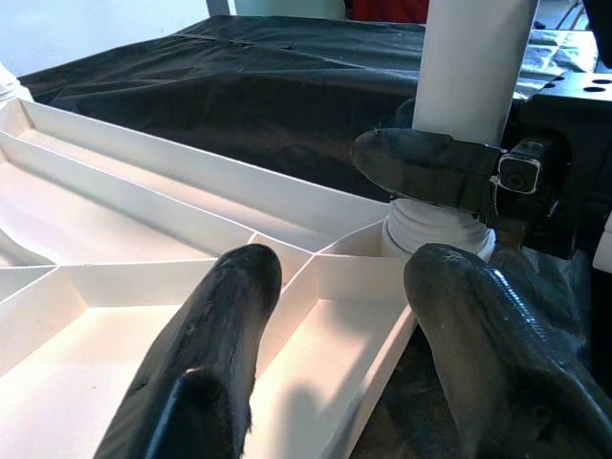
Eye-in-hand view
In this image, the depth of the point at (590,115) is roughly 0.115 m.
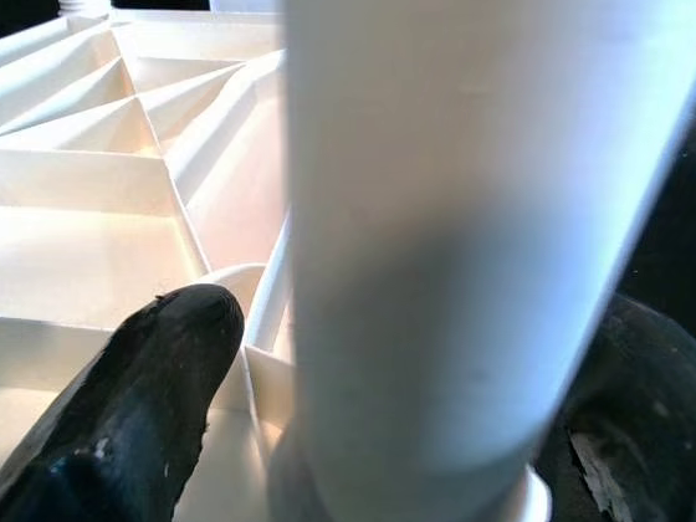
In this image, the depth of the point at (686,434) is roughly 0.061 m.
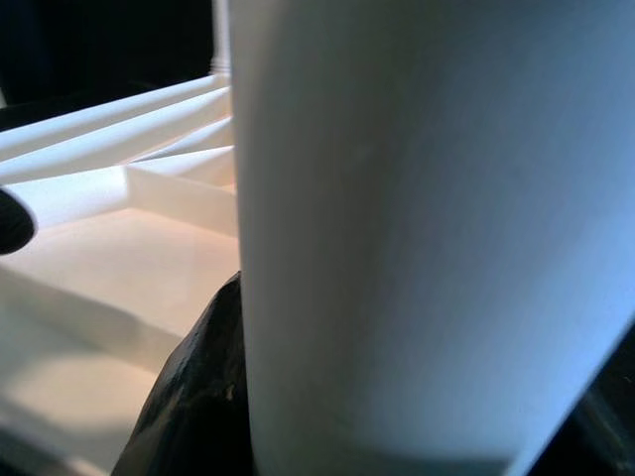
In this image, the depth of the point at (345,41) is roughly 0.041 m.
